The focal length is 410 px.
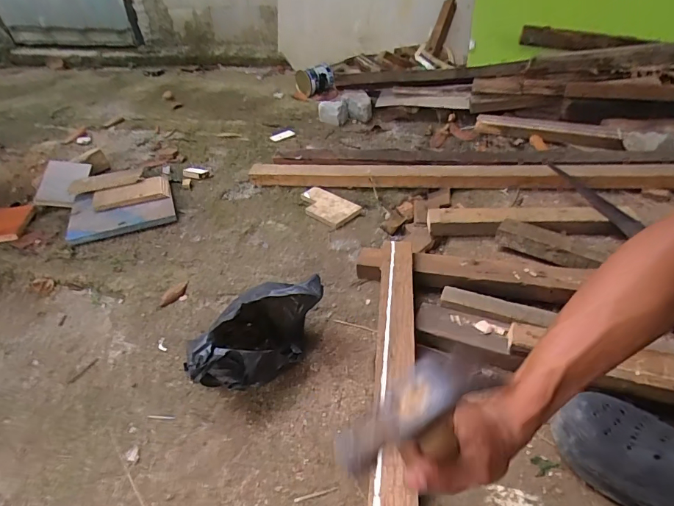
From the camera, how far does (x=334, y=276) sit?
2.799ft

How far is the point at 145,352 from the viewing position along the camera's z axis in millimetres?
713

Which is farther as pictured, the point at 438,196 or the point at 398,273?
the point at 438,196

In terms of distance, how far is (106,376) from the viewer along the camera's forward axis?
68.6cm

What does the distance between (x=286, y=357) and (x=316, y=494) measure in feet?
0.642

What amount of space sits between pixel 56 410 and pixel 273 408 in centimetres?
33.9

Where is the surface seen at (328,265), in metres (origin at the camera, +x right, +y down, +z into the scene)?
(-0.019, 0.026, 0.878)

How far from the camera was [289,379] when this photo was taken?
676mm

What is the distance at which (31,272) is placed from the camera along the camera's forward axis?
0.878 m

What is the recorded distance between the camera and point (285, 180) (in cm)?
113.1

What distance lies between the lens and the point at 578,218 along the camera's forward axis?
0.922 meters

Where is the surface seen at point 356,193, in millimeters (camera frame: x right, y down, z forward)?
(54, -161, 1118)

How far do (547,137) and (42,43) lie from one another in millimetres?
2325

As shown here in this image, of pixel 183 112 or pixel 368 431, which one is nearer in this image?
pixel 368 431

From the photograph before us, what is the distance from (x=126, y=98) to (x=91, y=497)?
1534 mm

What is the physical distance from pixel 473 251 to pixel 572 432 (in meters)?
0.471

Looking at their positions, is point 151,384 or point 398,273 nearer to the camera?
point 151,384

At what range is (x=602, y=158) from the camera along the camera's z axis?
3.668 feet

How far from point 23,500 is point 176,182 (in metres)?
0.792

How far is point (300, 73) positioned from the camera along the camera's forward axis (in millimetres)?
1557

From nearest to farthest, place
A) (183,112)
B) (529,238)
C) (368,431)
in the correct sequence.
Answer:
(368,431) → (529,238) → (183,112)

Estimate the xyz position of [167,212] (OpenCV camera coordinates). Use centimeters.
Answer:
(-41.5, -10.0, 100.2)

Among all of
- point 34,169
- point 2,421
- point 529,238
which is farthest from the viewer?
point 34,169
